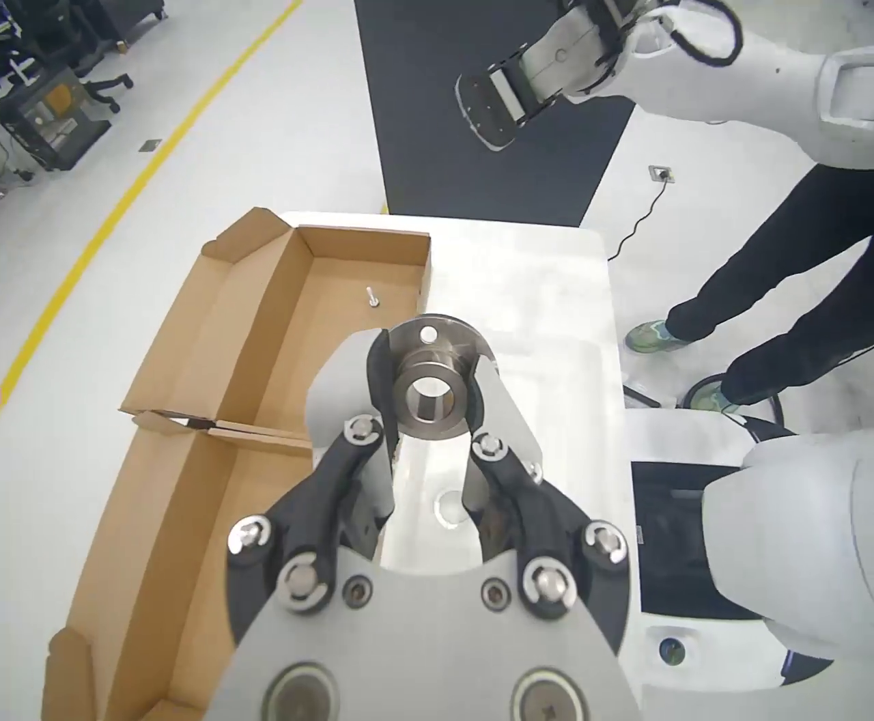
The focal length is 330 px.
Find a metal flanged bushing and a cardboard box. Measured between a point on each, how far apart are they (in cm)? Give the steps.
Metal flanged bushing: at (435, 351), depth ≈ 12.4 cm
Cardboard box: at (268, 299), depth ≈ 45.6 cm
Offset across the image ≈ 24.2 cm
Depth offset = 45.6 - 12.4 = 33.2 cm
Distance = √(offset across the image² + depth offset²) = √(24.2² + 33.2²) = 41.1 cm
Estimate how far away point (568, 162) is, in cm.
101.0
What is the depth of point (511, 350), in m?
0.402
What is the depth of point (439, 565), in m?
0.363
